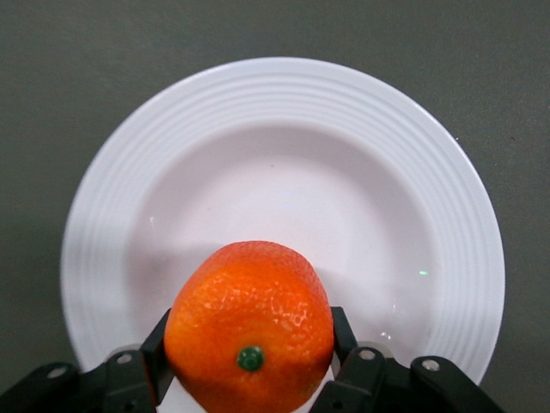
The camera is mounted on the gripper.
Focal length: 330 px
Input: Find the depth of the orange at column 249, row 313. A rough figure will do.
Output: Around 5 in.
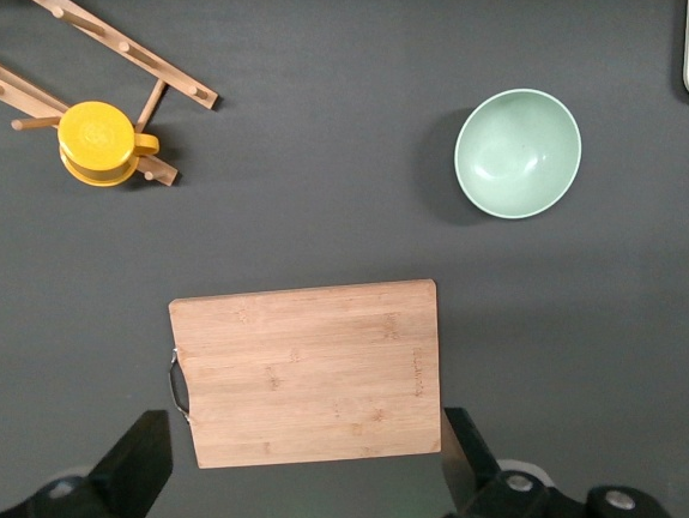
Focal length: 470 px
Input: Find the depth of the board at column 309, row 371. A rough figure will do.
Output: Around 23 in.
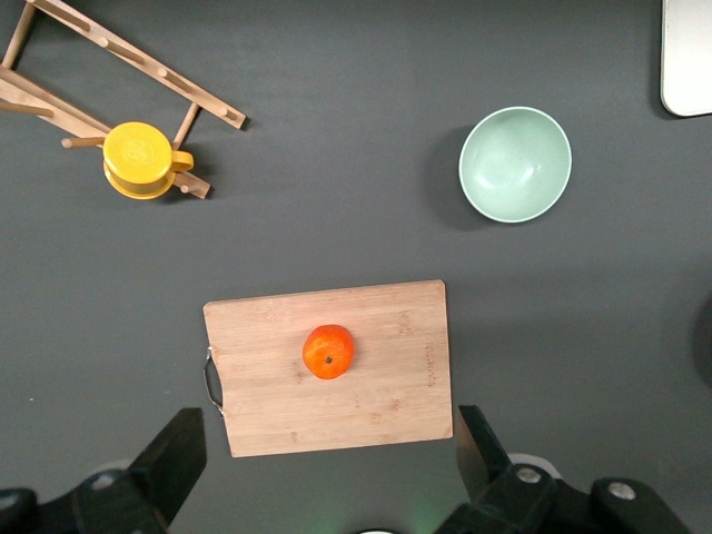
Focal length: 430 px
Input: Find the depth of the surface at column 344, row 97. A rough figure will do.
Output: Around 21 in.
